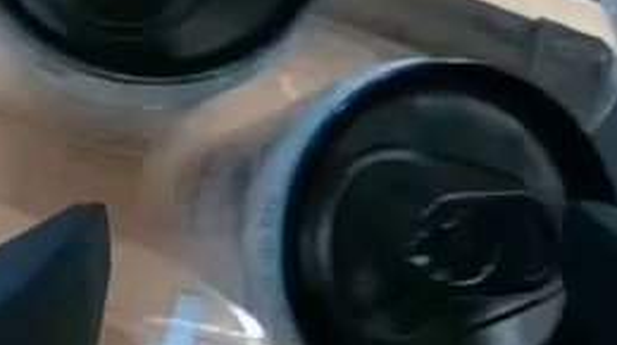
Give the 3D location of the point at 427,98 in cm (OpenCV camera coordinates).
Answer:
(1.7, -1.1, 11.1)

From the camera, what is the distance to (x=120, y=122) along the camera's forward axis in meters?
0.256

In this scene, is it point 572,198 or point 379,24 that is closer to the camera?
point 572,198

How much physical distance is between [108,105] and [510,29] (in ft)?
0.467

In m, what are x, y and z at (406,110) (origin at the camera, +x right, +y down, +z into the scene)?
(0.014, -0.009, 0.110)

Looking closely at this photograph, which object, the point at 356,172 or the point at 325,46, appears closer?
the point at 356,172

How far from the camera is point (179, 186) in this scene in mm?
261

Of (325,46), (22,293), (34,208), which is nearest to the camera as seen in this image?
(22,293)

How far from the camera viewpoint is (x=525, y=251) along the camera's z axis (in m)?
0.107

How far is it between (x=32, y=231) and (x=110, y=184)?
0.164 m

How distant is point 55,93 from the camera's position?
0.819 ft

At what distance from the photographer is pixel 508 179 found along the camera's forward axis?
4.32 inches

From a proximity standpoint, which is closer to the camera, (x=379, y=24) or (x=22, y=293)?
(x=22, y=293)

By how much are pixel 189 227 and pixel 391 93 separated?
0.163 meters

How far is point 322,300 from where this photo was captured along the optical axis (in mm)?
104

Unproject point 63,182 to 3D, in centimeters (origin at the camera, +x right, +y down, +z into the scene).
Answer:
(-8.1, 0.3, 25.1)

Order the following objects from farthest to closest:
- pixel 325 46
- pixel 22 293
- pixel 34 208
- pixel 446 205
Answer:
pixel 325 46 > pixel 34 208 > pixel 446 205 > pixel 22 293

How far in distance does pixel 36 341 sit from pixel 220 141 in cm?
18.5

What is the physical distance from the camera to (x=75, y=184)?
0.252m

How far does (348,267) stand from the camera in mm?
105

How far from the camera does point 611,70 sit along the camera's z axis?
0.279 meters

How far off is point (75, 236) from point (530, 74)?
0.703ft

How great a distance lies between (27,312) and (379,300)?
4.7 cm
